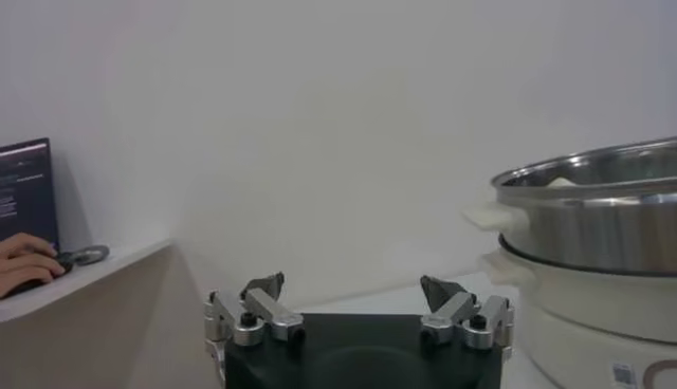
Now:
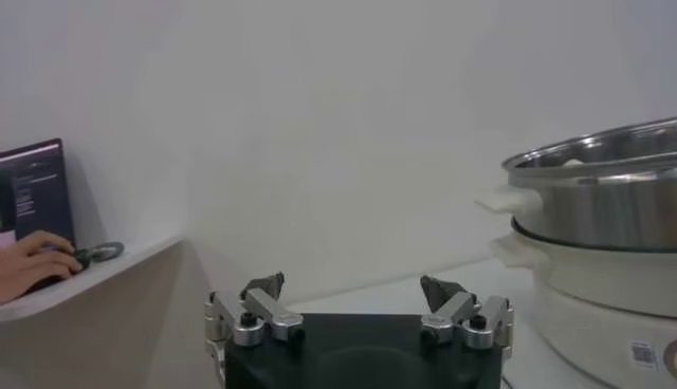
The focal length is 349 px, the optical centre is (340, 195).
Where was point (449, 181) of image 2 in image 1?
[439, 193]
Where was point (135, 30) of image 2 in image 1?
[130, 31]
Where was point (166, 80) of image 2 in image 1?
[159, 83]
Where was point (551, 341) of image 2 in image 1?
[535, 359]
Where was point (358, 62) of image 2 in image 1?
[352, 73]
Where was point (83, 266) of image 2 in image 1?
[65, 270]
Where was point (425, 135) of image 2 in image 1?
[417, 147]
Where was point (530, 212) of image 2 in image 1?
[517, 231]
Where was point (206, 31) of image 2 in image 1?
[202, 35]
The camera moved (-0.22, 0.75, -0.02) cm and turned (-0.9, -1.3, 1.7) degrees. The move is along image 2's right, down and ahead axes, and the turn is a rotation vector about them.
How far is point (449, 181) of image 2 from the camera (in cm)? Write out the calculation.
In image 1: (439, 193)
Lens distortion: small
Without the rotation = (439, 193) rotated by (0.9, 1.3, -1.7) degrees = (447, 184)
Parallax in y = 184 − 181 = 3 px, too small to triangulate
Depth by eye ≈ 67.8 cm
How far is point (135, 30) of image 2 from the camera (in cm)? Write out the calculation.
In image 1: (130, 31)
Lens distortion: small
Without the rotation = (130, 31) rotated by (0.9, 1.3, -1.7) degrees = (134, 33)
Parallax in y = 33 − 30 = 3 px, too small to triangulate
Depth by eye ≈ 67.4 cm
